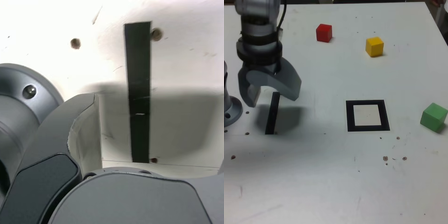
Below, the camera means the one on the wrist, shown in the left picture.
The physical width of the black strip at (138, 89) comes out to 1.9 cm.
